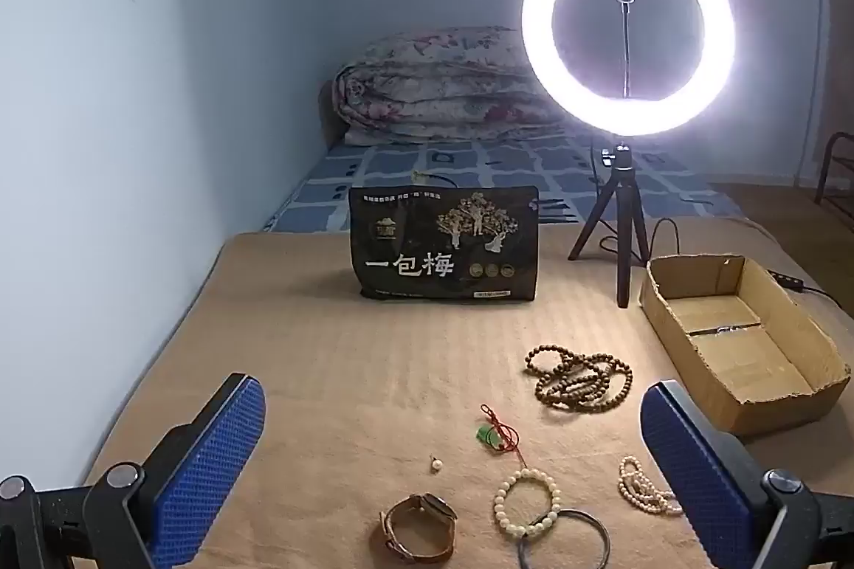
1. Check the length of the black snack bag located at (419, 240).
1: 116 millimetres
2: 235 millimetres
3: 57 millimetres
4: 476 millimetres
2
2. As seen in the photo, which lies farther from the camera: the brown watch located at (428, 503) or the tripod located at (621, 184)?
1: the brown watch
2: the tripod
2
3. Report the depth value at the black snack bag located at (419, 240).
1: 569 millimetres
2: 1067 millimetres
1
